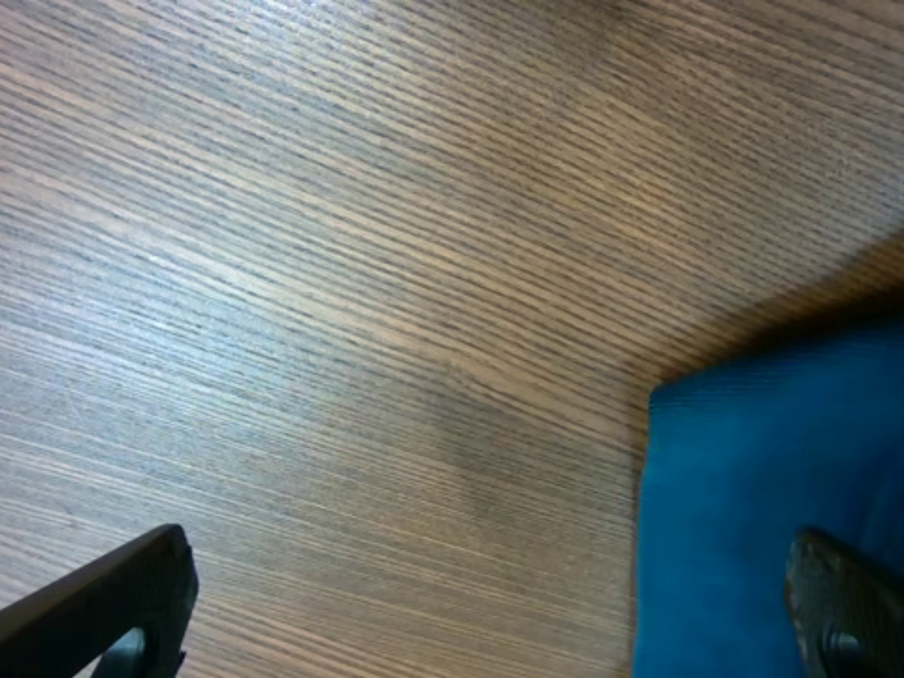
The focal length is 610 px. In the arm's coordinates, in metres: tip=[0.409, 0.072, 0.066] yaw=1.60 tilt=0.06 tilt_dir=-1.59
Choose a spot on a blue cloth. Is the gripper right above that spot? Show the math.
Blue cloth: at (897, 434)
Where the gripper would land: (509, 340)
Error right in the image ≈ 0.105 m
Error up in the image ≈ -0.021 m
Image right, in the arm's axes = (cos(yaw), sin(yaw)) = (cos(1.60), sin(1.60)) = (-0.029, 1.000)
Image up, in the arm's axes = (-sin(yaw), cos(yaw)) = (-1.000, -0.029)
Move = error right × image right + error up × image up = 0.105 × (-0.029, 1.000) + (-0.021) × (-1.000, -0.029) = (0.018, 0.106) m
Goal = tip + move = (0.409, 0.072) + (0.018, 0.106) = (0.427, 0.178) m
Length of the move = √(0.018² + 0.106²) = 0.108 m
Lined up (within 0.02 m)? 0.108 ≥ 0.02, so no
